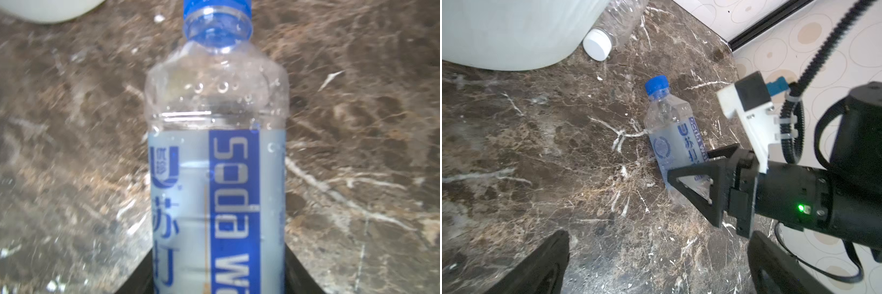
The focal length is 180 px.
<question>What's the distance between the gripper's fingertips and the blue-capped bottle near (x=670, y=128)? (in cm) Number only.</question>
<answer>14.8</answer>
